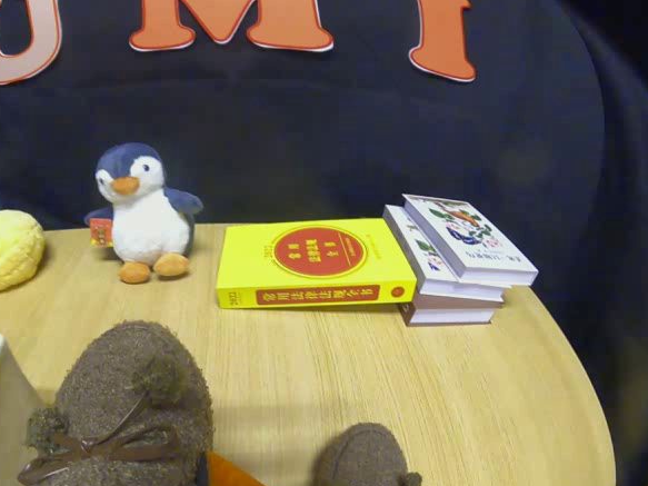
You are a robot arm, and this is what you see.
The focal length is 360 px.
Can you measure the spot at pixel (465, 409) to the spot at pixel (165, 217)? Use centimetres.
Best guess: 49.0 centimetres.

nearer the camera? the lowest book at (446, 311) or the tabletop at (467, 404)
Looks like the tabletop.

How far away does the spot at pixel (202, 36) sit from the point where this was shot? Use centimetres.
About 54.0 centimetres.

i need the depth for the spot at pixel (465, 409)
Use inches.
The camera is 14.4 inches from the spot at pixel (465, 409).

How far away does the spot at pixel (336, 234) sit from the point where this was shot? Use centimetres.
56.6 centimetres or so.

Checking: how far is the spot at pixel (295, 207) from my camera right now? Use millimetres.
It's 764 millimetres away.

